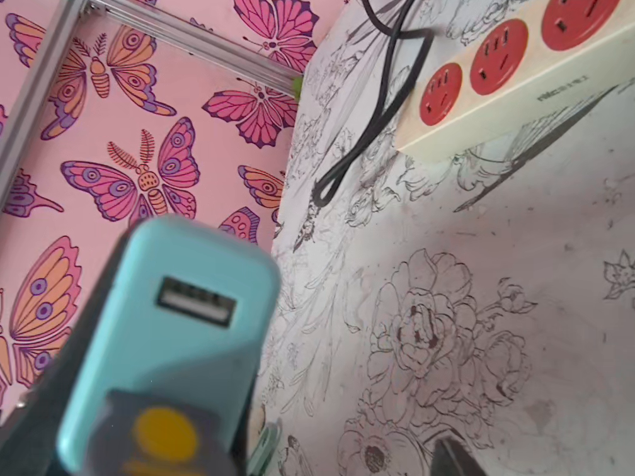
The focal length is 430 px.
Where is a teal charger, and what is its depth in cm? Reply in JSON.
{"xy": [183, 323], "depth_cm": 6.8}
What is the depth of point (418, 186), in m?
0.312
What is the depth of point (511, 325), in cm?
20.5
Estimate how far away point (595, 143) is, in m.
0.190
